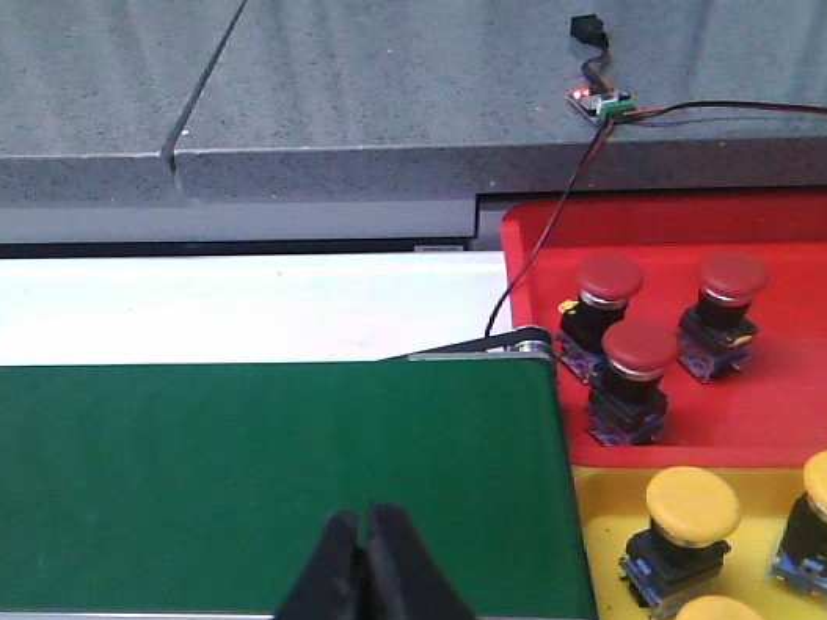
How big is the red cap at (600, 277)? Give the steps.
True span ~ 3.6 cm
Edge pixels: (576, 277), (641, 277)
Apparent span = 641 - 576 = 65 px
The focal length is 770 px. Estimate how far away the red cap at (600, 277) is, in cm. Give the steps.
Depth = focal length * true span / apparent span = 770 * 3.6 / 65 = 42.6 cm
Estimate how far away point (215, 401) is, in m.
0.41
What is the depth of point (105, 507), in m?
0.36
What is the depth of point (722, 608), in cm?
29.5
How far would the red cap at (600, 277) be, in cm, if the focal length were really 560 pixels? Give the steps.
Depth = focal length * true span / apparent span = 560 * 3.6 / 65 = 31.0 cm
